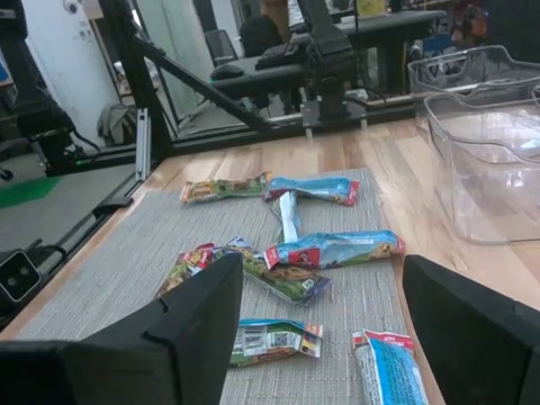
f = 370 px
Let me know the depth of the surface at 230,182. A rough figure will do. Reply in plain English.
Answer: The surface at 230,182 sits about 0.55 m away.
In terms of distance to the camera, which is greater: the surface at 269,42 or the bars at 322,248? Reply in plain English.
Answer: The surface at 269,42 is further.
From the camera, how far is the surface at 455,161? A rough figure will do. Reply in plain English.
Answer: It's roughly 0.36 m from the lens.
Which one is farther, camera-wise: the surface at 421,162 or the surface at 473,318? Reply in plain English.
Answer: The surface at 421,162 lies farther out.
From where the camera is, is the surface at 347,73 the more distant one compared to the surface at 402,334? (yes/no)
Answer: yes
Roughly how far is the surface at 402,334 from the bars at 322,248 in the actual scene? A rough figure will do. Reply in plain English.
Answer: 0.10 m or so.
